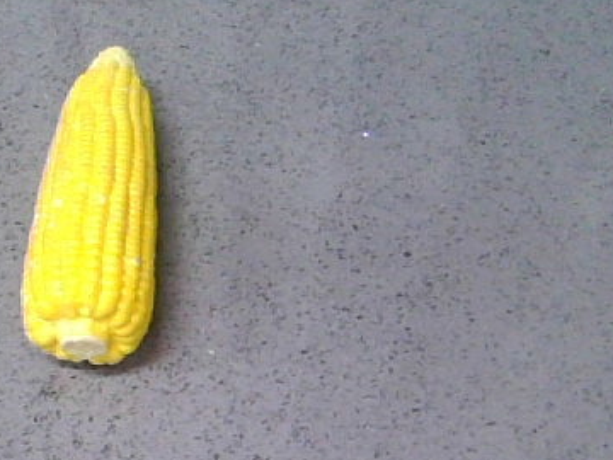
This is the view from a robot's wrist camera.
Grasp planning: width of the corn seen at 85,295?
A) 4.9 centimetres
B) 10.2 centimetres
A
